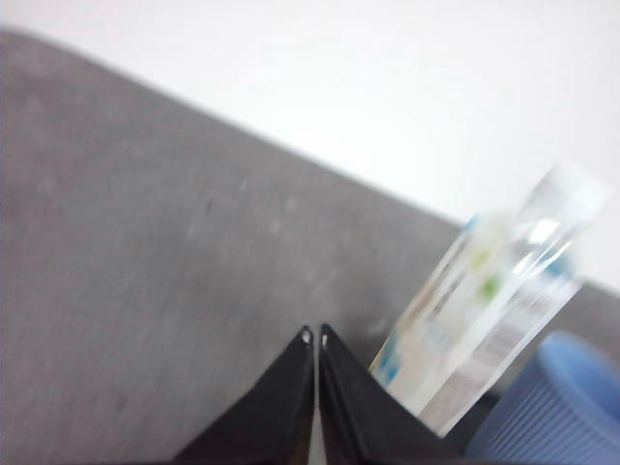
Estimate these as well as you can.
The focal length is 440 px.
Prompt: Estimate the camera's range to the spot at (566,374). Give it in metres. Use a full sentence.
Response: In this image, the depth of the spot at (566,374) is roughly 0.325 m.

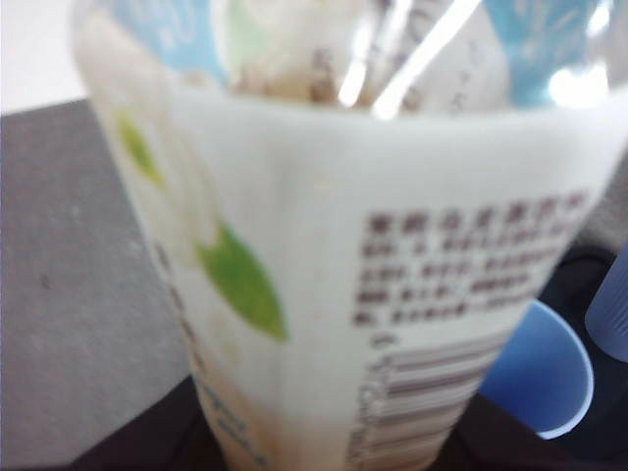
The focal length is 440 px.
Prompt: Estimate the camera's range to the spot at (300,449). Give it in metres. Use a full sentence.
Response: In this image, the depth of the spot at (300,449) is roughly 0.052 m.

